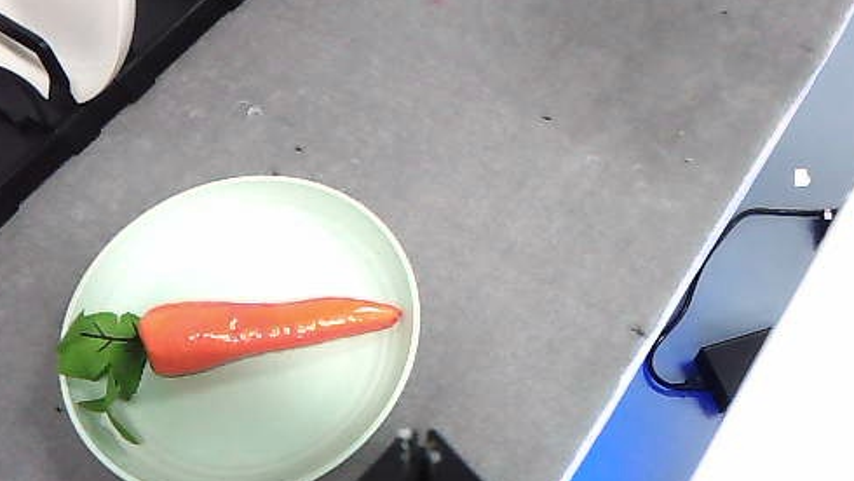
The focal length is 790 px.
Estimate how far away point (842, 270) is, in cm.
44.9
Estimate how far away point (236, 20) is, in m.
0.58
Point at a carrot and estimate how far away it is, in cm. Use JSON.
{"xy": [190, 338], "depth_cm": 42.1}
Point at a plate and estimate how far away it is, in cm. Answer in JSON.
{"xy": [244, 431], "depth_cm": 43.3}
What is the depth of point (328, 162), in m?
0.52
